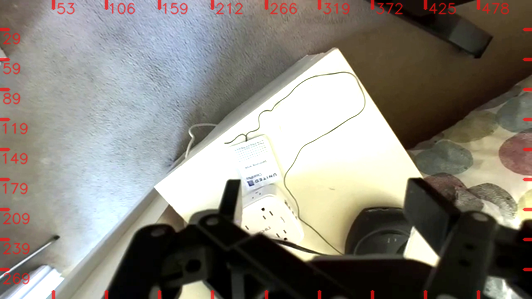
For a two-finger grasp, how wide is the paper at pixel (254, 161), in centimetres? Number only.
6.2
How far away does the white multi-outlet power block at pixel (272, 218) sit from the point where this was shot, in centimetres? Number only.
46.5
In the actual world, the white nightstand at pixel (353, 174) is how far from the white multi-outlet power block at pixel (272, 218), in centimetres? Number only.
14.5
